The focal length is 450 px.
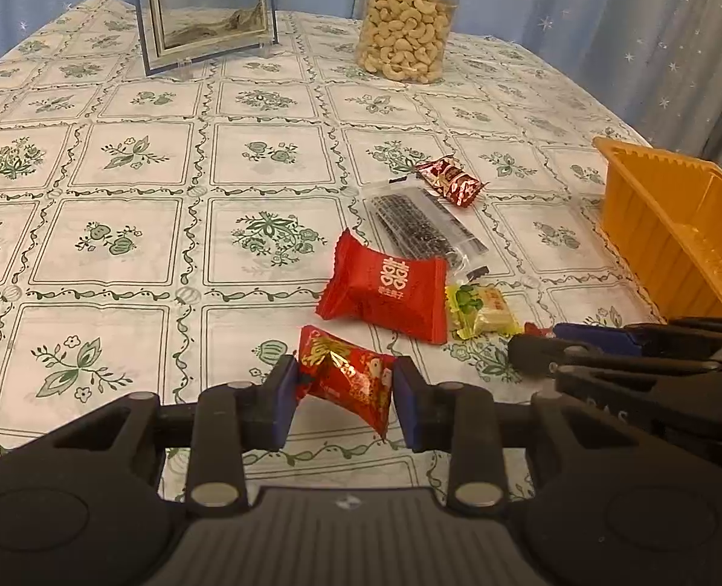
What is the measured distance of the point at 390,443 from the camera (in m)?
0.18

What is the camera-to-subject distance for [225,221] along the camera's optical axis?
254 mm

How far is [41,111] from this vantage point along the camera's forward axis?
0.29m

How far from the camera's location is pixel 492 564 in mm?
49

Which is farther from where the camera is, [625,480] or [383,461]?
[383,461]

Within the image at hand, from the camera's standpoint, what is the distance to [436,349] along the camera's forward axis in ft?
0.73

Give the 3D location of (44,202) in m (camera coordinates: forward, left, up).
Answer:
(0.233, 0.202, 0.054)

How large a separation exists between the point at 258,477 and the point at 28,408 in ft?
0.35

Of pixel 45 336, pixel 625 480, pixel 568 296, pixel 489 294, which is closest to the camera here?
pixel 625 480

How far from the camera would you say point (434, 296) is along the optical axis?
231 millimetres

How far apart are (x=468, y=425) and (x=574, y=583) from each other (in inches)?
1.76

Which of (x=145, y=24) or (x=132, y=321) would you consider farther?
(x=145, y=24)

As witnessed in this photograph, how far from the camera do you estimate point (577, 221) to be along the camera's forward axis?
329mm

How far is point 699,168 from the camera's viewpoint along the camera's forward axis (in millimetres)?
337

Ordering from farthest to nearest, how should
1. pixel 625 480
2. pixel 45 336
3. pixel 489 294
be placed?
pixel 489 294 > pixel 45 336 > pixel 625 480

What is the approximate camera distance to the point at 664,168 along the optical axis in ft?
1.06

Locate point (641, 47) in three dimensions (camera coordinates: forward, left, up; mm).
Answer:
(728, -614, 511)

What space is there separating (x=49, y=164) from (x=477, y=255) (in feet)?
0.96

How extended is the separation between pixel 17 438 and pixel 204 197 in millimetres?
181

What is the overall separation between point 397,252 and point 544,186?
0.565 feet

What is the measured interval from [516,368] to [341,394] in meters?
0.10

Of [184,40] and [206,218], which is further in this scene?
[184,40]

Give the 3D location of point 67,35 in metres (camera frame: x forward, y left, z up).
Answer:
(0.410, 0.370, 0.317)
